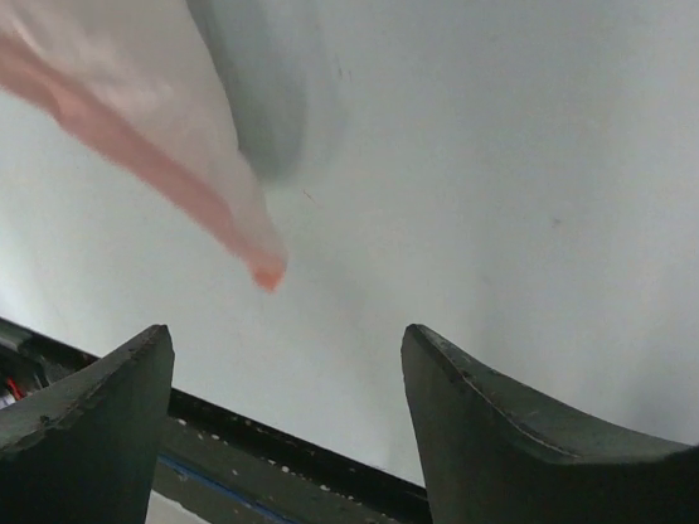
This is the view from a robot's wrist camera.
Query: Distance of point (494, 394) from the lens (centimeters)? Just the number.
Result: 9.7
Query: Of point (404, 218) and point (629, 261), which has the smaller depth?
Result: point (629, 261)
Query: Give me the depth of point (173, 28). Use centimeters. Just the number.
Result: 21.4
